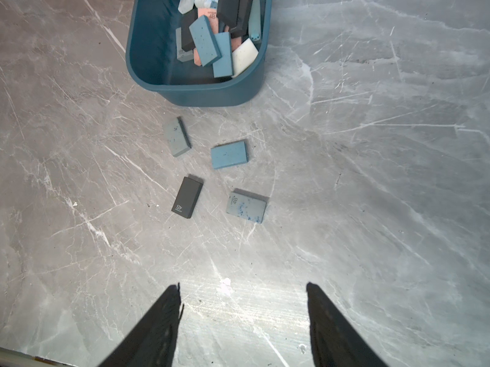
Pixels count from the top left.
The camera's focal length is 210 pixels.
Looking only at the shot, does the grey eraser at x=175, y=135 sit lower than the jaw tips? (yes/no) no
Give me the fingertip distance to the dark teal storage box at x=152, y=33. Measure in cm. 31.2 centimeters
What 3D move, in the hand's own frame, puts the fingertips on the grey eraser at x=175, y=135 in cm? 9.3 centimeters to the left / 1.4 centimeters up / 20.6 centimeters forward
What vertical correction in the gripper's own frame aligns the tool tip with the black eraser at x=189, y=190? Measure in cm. 4.0 centimeters down
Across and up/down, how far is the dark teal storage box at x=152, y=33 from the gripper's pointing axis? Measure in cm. 12.1 centimeters to the left / 12.7 centimeters up
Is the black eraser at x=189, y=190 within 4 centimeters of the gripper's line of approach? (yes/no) no
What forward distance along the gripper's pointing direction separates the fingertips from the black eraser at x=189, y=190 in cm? 16.3 centimeters
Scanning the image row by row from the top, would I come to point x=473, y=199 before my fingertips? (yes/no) yes
